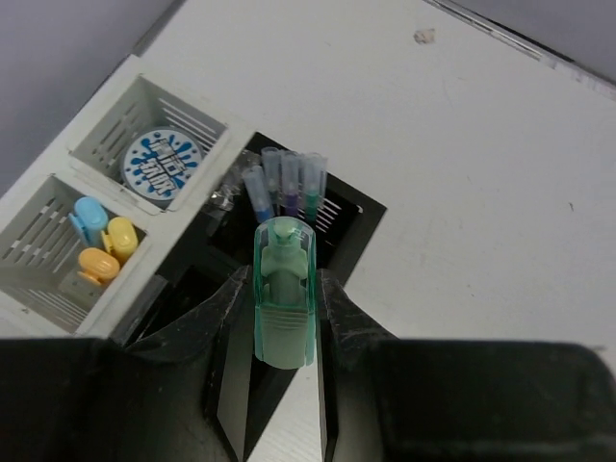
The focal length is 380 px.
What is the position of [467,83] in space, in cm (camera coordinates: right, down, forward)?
(20.2, -18.4, 45.5)

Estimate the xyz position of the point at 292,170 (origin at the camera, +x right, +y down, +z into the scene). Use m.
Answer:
(-0.006, -0.042, 0.251)

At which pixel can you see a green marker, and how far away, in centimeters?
(284, 289), 14.8 centimeters

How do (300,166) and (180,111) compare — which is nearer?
(300,166)

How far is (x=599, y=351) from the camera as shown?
38.7cm

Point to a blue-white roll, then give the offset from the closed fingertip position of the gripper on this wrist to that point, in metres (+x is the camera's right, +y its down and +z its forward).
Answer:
(159, 163), offset (-0.102, -0.071, 0.137)

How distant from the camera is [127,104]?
0.879ft

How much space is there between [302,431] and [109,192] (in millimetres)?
258

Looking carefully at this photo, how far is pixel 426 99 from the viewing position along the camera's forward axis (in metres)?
0.442

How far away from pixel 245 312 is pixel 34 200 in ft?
0.665

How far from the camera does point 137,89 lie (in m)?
0.268

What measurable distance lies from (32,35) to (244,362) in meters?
0.387

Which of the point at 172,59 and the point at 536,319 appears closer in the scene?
the point at 536,319

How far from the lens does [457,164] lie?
42.5 centimetres

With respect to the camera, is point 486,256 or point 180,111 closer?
point 180,111

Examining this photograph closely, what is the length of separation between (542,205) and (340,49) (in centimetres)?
29.4

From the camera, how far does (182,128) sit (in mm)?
298

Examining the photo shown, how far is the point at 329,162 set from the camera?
1.340ft

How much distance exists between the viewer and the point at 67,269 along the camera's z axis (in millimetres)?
321
